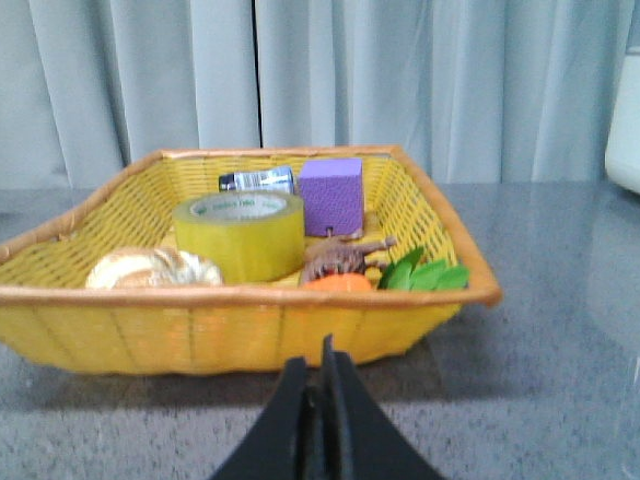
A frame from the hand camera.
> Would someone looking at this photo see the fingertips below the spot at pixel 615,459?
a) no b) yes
a)
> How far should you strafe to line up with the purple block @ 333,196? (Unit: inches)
0.7 in to the right.
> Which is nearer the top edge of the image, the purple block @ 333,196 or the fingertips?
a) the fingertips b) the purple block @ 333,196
b)
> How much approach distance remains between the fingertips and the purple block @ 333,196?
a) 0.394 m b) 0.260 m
a)
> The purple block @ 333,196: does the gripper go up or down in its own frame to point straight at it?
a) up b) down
b)
